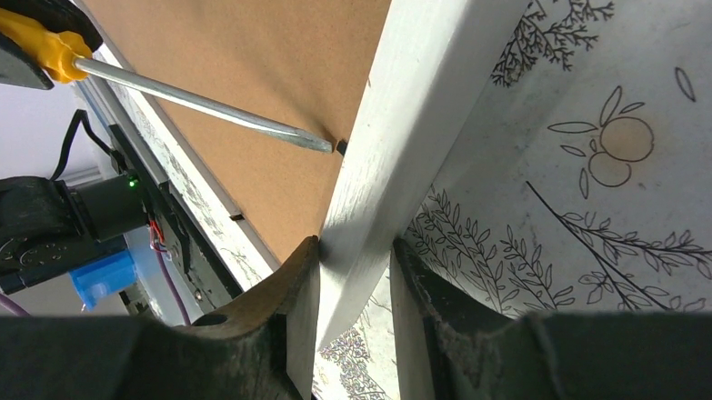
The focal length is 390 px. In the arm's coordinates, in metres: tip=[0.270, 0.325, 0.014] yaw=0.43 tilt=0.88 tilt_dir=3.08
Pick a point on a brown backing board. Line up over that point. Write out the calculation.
Brown backing board: at (260, 40)
Going straight down, the gripper lands at: (381, 232)
Error right in the image: about -0.075 m
Error up in the image: about 0.065 m
Image right, in the arm's axes = (cos(yaw), sin(yaw)) = (cos(0.43), sin(0.43)) = (0.909, 0.417)
Image up, in the arm's axes = (-sin(yaw), cos(yaw)) = (-0.417, 0.909)
Move = error right * image right + error up * image up = -0.075 * (0.909, 0.417) + 0.065 * (-0.417, 0.909) = (-0.095, 0.028) m
Goal = tip + move = (0.270, 0.325) + (-0.095, 0.028) = (0.175, 0.353) m
Distance to move = sqrt((-0.095)^2 + 0.028^2) = 0.099 m
Lined up before the move (within 0.02 m)? 0.099 >= 0.02, so no
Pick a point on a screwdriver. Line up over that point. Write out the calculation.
Screwdriver: at (59, 51)
Going straight down, the gripper lands at: (381, 232)
Error right in the image: about -0.073 m
Error up in the image: about 0.070 m
Image right, in the arm's axes = (cos(yaw), sin(yaw)) = (cos(0.43), sin(0.43)) = (0.909, 0.417)
Image up, in the arm's axes = (-sin(yaw), cos(yaw)) = (-0.417, 0.909)
Move = error right * image right + error up * image up = -0.073 * (0.909, 0.417) + 0.070 * (-0.417, 0.909) = (-0.096, 0.033) m
Goal = tip + move = (0.270, 0.325) + (-0.096, 0.033) = (0.174, 0.358) m
Distance to move = sqrt((-0.096)^2 + 0.033^2) = 0.102 m
Lined up before the move (within 0.02 m)? 0.102 >= 0.02, so no
